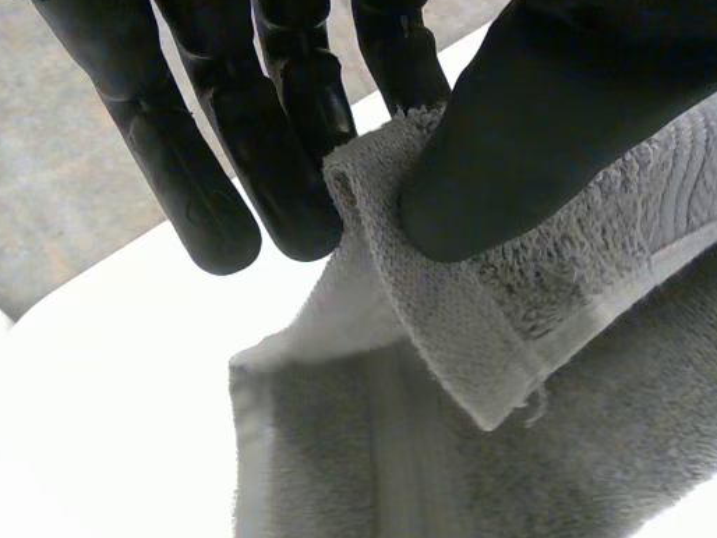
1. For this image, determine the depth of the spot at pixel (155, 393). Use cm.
38.1
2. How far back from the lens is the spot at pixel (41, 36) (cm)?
60.6
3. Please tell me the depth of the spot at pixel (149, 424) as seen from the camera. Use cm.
35.3
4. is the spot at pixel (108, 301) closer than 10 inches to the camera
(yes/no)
No
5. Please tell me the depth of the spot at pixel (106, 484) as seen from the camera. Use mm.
326
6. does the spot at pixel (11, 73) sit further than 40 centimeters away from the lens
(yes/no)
Yes
